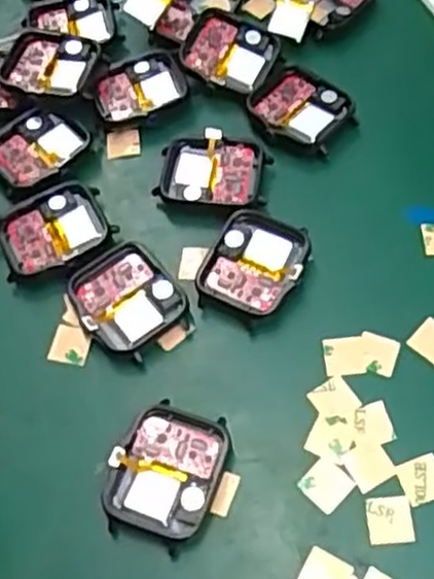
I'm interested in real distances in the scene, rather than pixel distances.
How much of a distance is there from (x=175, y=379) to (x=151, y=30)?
7.11 inches

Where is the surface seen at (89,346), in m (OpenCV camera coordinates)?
(-0.050, 0.023, 0.309)

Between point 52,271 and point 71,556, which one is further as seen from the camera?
point 52,271

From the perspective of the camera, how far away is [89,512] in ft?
0.920

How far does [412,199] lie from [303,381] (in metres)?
0.096

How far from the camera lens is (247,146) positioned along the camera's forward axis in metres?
0.339

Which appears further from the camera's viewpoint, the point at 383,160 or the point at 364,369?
the point at 383,160

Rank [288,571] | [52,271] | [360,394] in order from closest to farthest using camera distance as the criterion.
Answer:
1. [288,571]
2. [360,394]
3. [52,271]

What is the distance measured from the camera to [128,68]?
0.366 metres

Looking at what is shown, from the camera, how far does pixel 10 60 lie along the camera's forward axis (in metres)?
0.368

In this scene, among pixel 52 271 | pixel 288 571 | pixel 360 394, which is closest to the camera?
pixel 288 571

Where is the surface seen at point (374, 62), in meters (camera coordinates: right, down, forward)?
(0.076, -0.109, 0.362)

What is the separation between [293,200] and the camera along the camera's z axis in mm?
337

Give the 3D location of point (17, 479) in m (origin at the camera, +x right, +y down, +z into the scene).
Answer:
(-0.073, 0.069, 0.288)

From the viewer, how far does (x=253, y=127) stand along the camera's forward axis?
347 millimetres

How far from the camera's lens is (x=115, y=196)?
345 millimetres

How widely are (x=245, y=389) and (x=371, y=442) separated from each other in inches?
2.04

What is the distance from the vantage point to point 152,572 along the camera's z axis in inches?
10.61

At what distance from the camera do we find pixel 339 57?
0.366 m

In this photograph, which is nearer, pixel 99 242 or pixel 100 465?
pixel 100 465

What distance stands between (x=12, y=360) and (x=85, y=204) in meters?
0.073

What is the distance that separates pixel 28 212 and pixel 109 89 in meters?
0.075

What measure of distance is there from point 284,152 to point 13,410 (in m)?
0.158
